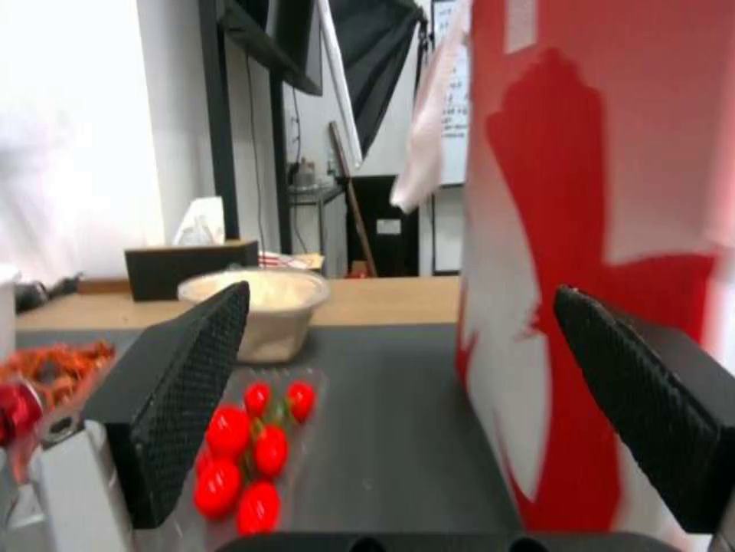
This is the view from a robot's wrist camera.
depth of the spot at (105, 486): 61mm
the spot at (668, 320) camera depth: 121mm
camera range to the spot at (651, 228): 125mm
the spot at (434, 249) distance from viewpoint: 2499mm
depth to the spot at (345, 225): 2646mm
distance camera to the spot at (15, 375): 411mm
